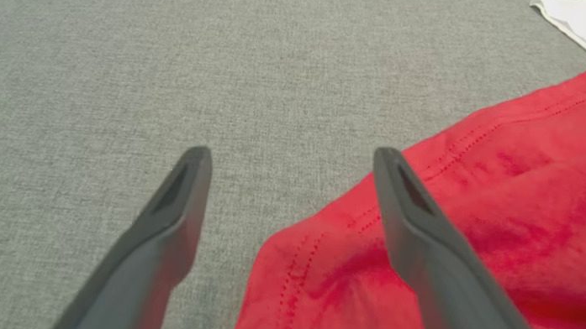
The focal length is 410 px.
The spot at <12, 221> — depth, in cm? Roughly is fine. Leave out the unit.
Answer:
15
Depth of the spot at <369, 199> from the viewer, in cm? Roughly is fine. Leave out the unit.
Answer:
16
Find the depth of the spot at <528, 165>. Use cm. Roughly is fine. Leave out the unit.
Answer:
17
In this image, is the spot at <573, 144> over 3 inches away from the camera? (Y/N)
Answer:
Y
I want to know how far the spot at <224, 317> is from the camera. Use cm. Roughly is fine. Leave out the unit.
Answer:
14
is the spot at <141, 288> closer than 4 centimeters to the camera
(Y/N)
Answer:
N
